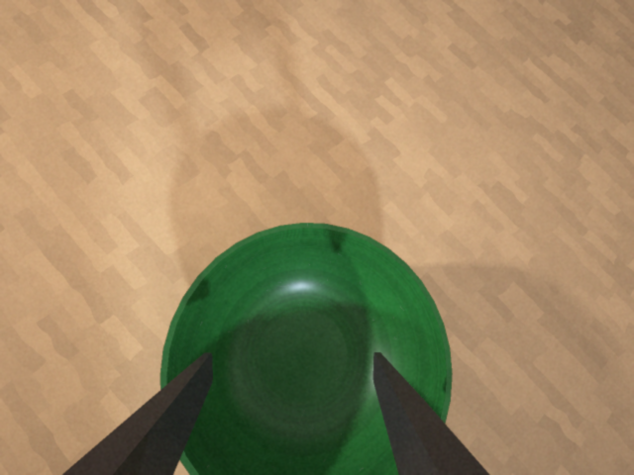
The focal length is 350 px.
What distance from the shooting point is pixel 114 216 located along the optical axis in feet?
0.76

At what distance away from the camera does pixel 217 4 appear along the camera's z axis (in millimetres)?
287

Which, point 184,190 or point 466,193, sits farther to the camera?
point 466,193

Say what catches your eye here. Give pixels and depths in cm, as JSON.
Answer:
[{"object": "bowl", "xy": [304, 352], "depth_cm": 22.1}]

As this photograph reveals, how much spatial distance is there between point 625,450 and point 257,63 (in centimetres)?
38.2

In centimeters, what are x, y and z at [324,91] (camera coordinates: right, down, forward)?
(0.6, -11.6, 27.8)

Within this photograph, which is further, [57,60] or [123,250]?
[57,60]

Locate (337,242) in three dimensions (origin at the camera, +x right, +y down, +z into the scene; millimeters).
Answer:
(12, 3, 201)

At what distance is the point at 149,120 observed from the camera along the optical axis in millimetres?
253

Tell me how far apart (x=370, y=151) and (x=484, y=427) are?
20.5cm

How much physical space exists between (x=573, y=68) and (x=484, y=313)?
247 mm

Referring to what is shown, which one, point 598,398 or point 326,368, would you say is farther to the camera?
point 598,398

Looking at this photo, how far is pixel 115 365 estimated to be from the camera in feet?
0.69

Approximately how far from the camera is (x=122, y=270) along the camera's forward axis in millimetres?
224

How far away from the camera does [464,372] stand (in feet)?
0.77

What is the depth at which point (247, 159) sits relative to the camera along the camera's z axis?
25.5 cm

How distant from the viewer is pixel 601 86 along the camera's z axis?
0.32 m

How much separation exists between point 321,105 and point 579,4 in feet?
0.95
